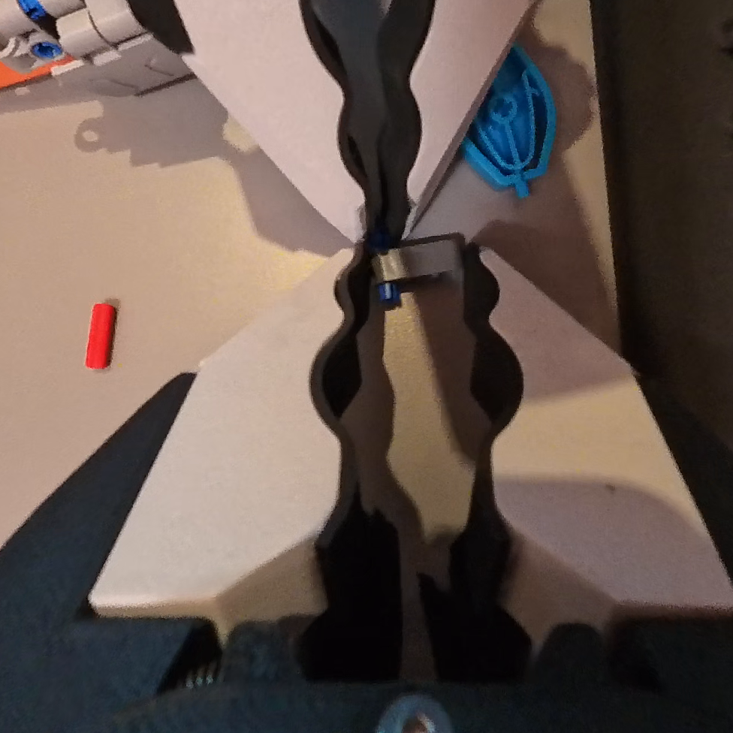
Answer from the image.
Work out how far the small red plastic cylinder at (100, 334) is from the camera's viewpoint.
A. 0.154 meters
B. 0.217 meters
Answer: A
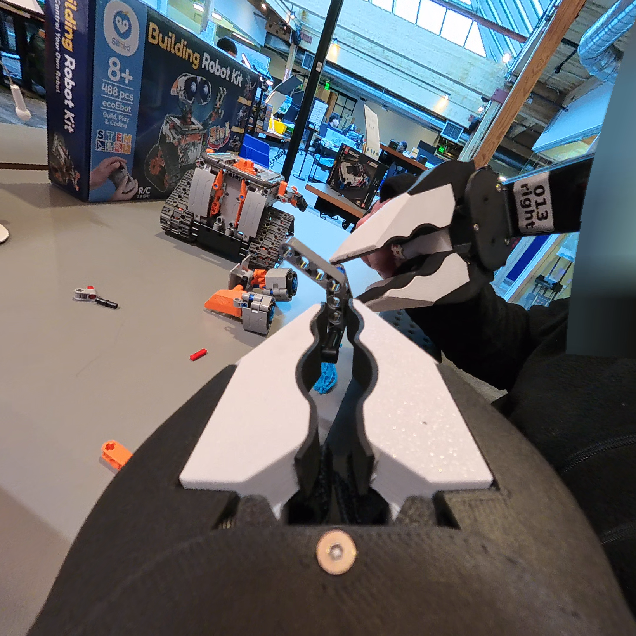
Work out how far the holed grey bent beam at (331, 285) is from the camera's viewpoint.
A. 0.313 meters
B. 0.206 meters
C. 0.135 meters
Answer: C
